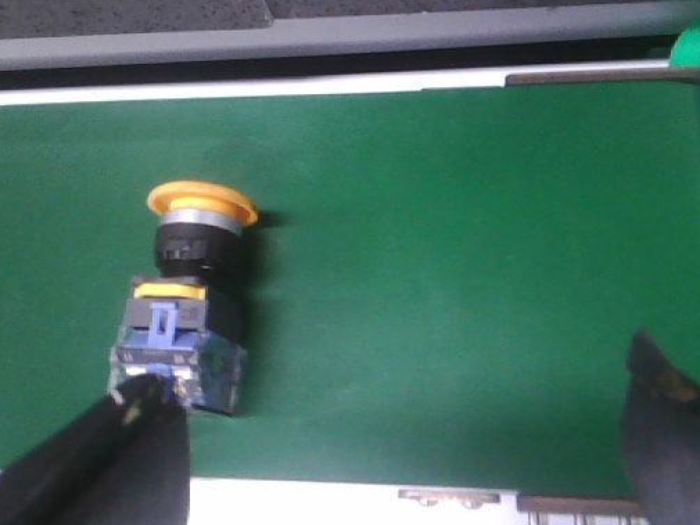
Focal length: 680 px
Q1. Should the end effector go left or right so it's aligned with the green tray at x=467, y=250?
A1. Right

Q2. What's the distance from my viewpoint to the green tray at x=467, y=250?
A2. Approximately 249 millimetres

